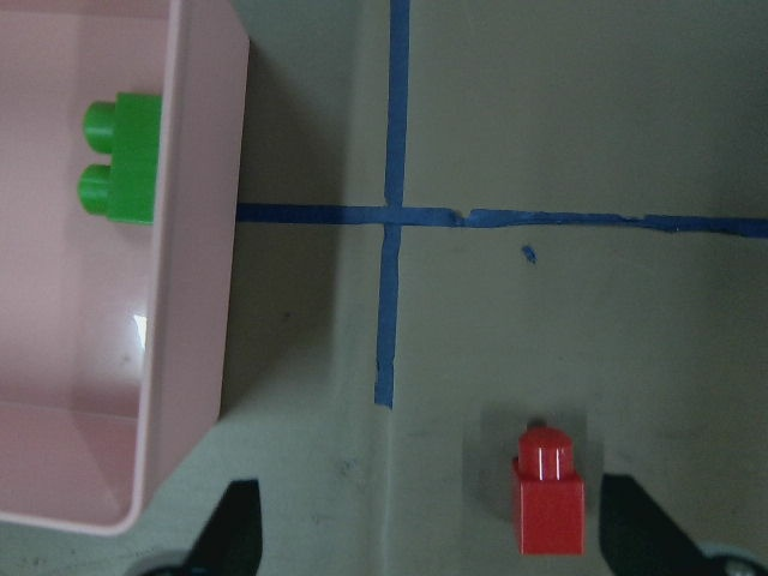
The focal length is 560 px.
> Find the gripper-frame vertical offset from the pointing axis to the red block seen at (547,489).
Down: 5.0 cm.
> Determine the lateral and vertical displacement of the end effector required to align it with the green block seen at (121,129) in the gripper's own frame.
Left: 14.2 cm, up: 12.4 cm.
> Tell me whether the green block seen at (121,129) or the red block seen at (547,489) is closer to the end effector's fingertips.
The red block.
